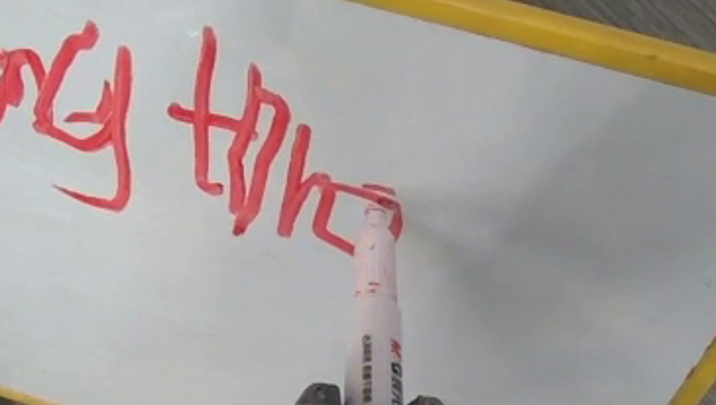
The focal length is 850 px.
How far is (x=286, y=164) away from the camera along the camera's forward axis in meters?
0.191

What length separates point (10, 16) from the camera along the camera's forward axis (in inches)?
7.28

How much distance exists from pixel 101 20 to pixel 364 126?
5.7cm

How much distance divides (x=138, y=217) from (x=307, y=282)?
0.046 meters

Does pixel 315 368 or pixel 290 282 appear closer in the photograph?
pixel 290 282

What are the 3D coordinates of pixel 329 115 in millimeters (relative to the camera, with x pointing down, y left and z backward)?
(-17, 6, -177)

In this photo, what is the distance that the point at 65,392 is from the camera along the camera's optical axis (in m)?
0.302

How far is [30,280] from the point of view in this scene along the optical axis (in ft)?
0.842

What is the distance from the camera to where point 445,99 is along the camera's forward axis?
0.166 metres

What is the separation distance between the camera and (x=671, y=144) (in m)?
0.157

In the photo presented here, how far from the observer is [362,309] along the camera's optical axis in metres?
0.152

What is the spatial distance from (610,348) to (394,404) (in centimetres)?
9.2

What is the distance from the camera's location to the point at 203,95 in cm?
18.4

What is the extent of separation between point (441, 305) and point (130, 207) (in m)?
0.082

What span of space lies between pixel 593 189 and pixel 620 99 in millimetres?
22

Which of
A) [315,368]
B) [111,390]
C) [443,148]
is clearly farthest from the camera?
[111,390]

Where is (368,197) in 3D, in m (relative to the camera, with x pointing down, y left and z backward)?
(-0.001, -0.003, -0.190)

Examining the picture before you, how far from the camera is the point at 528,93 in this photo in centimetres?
15.9

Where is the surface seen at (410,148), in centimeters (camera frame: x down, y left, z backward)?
(-1.1, -1.1, -17.6)

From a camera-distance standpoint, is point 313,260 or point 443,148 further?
point 313,260

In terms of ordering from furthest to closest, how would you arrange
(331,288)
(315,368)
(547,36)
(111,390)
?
1. (111,390)
2. (315,368)
3. (331,288)
4. (547,36)

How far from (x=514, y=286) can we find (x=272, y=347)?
8.0 centimetres

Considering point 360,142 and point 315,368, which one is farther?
point 315,368
